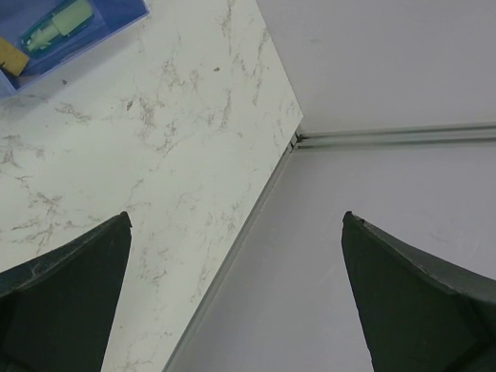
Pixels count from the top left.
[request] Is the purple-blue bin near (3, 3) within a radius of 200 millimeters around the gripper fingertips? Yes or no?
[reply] no
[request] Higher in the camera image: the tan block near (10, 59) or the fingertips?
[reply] the tan block near (10, 59)
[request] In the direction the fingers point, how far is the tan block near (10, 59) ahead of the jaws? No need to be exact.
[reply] roughly 0.20 meters
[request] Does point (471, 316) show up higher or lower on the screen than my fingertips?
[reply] lower
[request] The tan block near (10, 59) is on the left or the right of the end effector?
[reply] left
